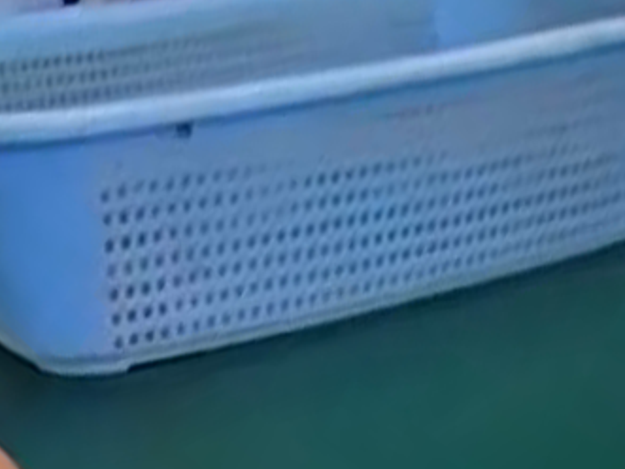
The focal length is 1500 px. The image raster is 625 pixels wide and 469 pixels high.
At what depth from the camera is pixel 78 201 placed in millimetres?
443

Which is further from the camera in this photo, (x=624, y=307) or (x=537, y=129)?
(x=624, y=307)

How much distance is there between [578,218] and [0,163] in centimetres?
20.4

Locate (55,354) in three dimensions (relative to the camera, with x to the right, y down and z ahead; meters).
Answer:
(-0.078, 0.037, 0.465)

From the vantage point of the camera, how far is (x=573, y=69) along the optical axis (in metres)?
0.49

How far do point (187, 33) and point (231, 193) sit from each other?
0.18m

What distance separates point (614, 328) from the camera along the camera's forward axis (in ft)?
1.81

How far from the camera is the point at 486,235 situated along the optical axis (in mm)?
511

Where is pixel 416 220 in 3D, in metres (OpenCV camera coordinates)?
(0.034, -0.005, 0.490)

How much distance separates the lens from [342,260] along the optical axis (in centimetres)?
48.3

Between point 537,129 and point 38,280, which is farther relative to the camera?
point 537,129

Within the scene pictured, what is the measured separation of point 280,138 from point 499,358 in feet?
0.42

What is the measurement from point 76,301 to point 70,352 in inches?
0.71

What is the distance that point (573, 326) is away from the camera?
54.0cm

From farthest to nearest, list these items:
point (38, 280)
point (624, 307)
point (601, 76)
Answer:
point (624, 307)
point (601, 76)
point (38, 280)

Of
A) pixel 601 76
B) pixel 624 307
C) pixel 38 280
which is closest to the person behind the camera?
pixel 38 280

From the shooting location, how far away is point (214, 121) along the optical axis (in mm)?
435

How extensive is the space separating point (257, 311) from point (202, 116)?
0.248 feet

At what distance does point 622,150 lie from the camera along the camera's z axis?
20.36 inches

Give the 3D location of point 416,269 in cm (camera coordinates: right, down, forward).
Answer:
(3.5, 1.2, 50.2)

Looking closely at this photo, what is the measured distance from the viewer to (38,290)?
1.487 feet

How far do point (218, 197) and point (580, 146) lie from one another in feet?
0.43
